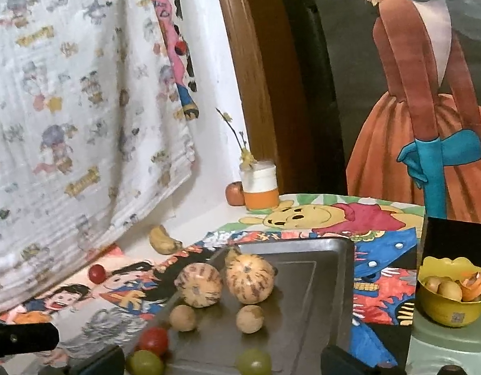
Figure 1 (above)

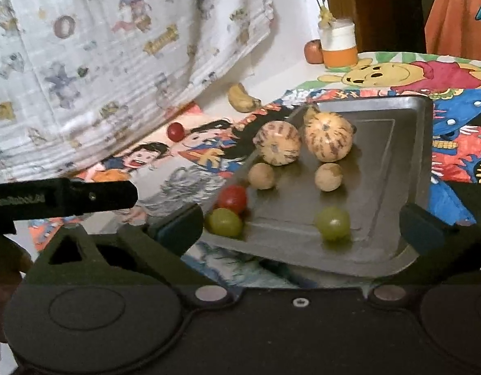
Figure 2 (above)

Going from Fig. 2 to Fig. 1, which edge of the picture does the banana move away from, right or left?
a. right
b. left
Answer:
a.
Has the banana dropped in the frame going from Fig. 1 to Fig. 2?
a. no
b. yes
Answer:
a.
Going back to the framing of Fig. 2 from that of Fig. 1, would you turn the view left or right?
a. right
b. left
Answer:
b.
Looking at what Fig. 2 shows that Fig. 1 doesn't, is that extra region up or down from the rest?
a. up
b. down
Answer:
b.
